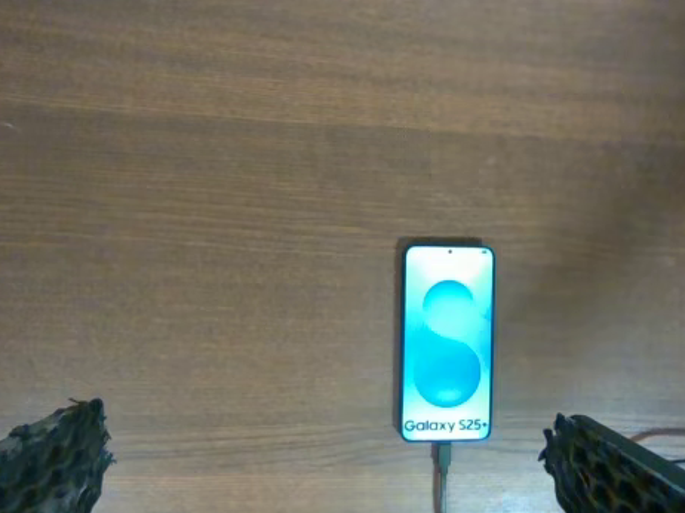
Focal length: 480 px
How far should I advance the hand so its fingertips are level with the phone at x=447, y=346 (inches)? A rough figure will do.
Roughly 10 in.
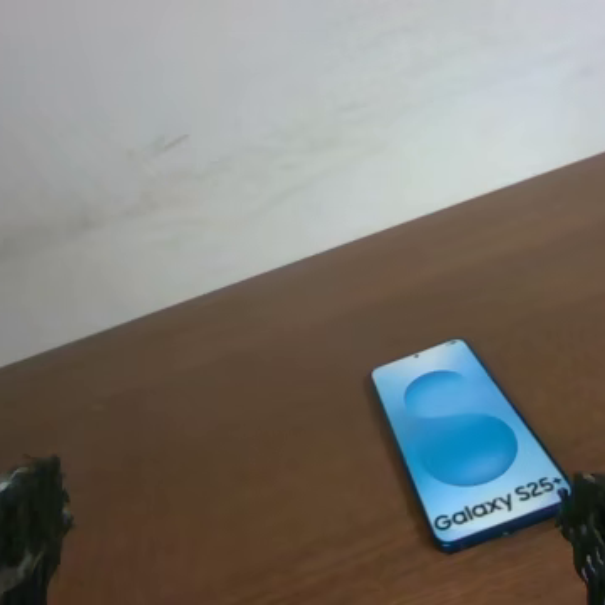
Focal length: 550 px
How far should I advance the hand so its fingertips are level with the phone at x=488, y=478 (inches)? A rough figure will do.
Roughly 6 in.
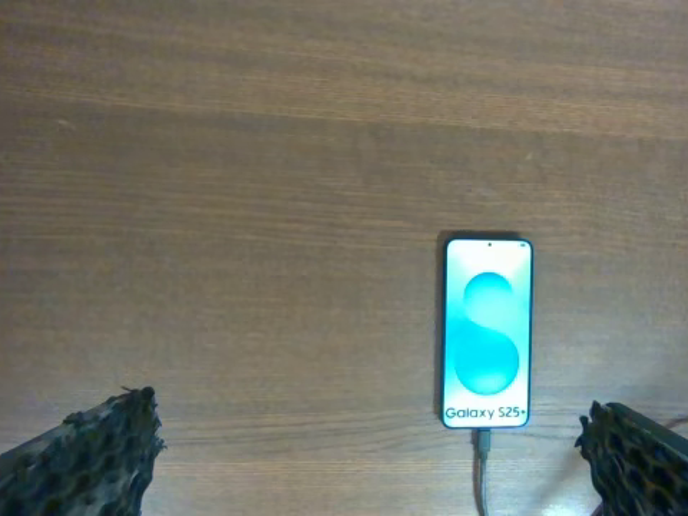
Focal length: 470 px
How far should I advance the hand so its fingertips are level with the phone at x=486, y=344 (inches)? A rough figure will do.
Roughly 10 in.
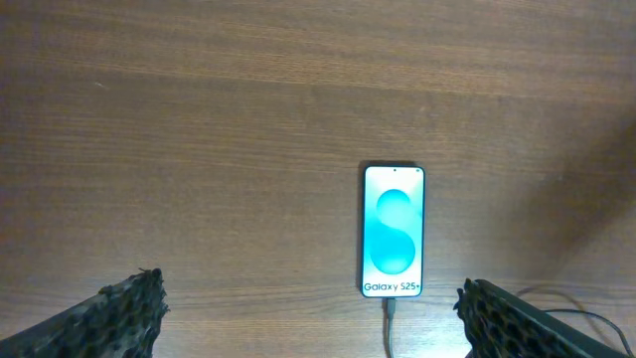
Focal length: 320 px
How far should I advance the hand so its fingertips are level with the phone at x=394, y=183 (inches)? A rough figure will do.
Roughly 11 in.
